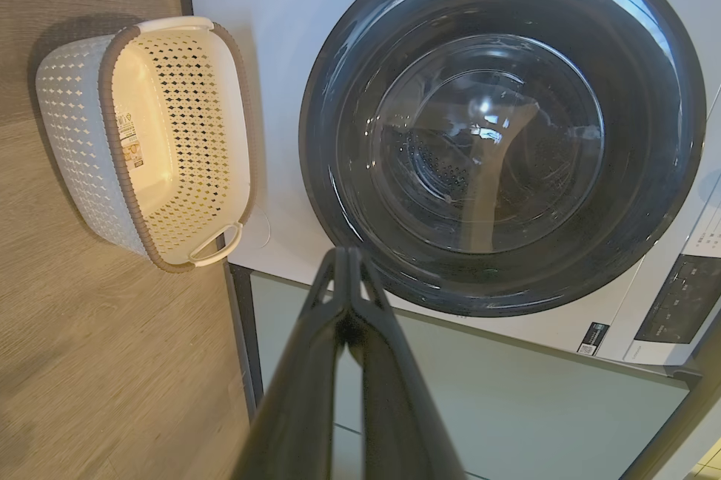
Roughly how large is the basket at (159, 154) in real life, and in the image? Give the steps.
Real size ≈ 30.2 cm
Edge pixels: (124, 29), (192, 267)
Apparent size = sqrt((192 - 124)^2 + (267 - 29)^2) = 248 px
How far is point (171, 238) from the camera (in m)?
0.54
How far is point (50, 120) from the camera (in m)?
0.38
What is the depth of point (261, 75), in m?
0.57
